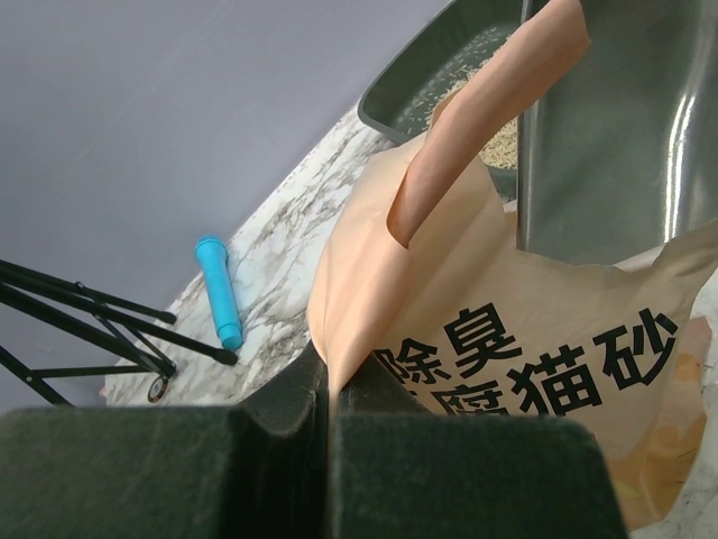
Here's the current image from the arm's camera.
Input: Of the surface at (377, 217) and the surface at (367, 405), which lies nearer to the camera?
Output: The surface at (367, 405).
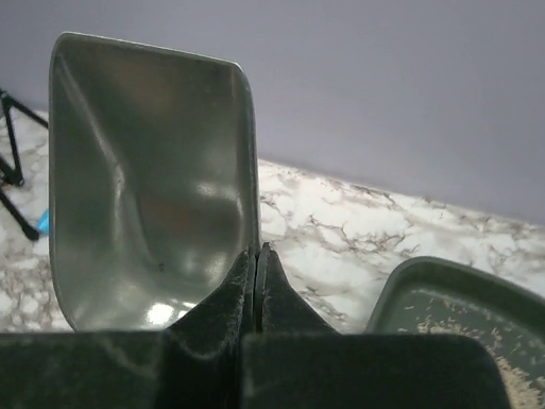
Input: Of the surface at (58, 259) and the surface at (513, 111), which lies nearer to the camera?
Output: The surface at (58, 259).
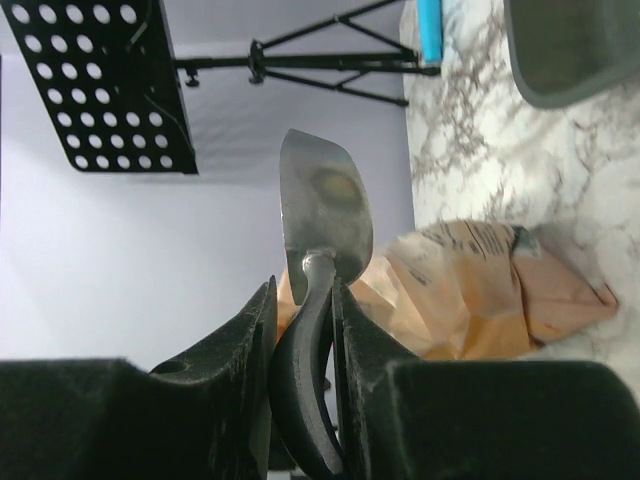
Input: Of the surface at (305, 281) and the surface at (191, 203), which lies nearer to the camera?
Output: The surface at (305, 281).
